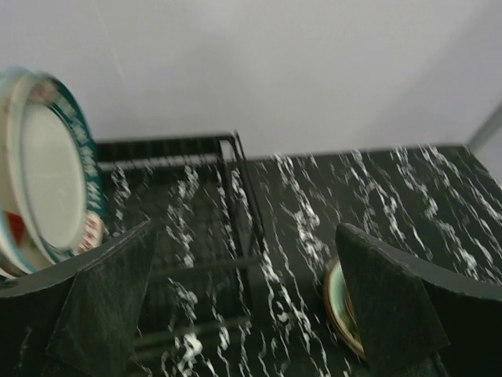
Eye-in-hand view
**How far is the fingertip position from the teal-rimmed plate near column 51, row 169 in cm?**
27.6 cm

